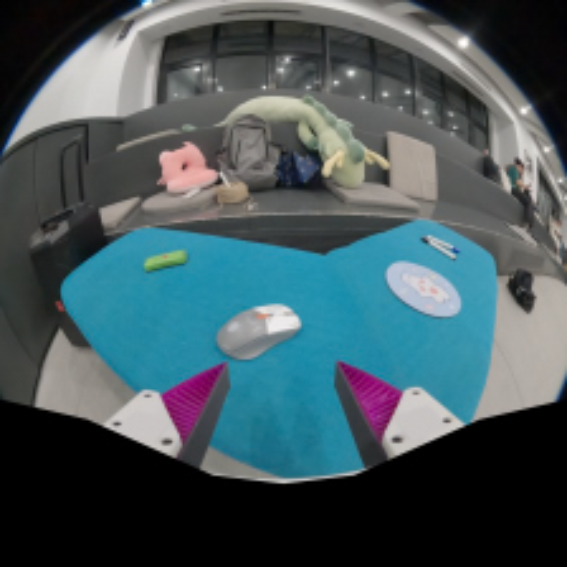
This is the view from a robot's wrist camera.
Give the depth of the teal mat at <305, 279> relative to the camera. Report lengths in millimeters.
about 455 mm
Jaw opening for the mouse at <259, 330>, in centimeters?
about 6.6 cm
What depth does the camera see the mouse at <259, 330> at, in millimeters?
about 296 mm
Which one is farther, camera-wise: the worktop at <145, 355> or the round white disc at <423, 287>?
the round white disc
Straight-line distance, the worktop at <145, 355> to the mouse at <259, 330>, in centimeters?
about 18.9 cm
